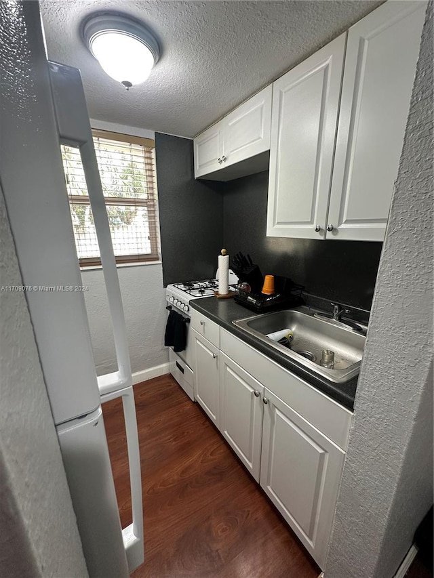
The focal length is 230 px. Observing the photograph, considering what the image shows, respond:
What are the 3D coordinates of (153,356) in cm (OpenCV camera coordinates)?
(-64, 68, 236)

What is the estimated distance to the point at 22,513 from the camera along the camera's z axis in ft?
0.88

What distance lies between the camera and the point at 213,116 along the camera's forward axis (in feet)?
5.58

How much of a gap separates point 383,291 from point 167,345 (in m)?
1.81

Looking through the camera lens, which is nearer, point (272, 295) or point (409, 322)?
point (409, 322)

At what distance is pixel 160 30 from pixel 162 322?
198cm

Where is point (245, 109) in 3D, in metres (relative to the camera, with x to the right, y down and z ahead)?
(0.18, -1.13, 1.47)

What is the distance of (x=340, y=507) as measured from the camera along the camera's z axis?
774 millimetres

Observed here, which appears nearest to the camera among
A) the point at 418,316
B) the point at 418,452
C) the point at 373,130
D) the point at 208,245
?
the point at 418,316

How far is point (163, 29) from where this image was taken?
968 millimetres

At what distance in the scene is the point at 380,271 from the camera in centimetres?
57

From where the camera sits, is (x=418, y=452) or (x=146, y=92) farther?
(x=146, y=92)

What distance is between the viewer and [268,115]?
1334 millimetres

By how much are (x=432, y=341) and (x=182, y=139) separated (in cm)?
227

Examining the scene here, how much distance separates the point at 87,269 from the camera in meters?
1.89

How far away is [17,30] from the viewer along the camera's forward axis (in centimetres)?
35

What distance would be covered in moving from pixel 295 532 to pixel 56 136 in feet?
5.63

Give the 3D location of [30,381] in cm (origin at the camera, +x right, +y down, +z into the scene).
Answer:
(-29, 14, 36)

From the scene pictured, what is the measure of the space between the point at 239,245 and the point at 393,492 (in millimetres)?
1893

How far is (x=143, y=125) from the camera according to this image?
6.09 ft

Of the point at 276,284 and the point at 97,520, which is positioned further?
the point at 276,284

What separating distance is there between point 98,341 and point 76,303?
1.77m

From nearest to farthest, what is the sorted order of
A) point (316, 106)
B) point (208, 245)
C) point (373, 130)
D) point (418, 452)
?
point (418, 452) < point (373, 130) < point (316, 106) < point (208, 245)
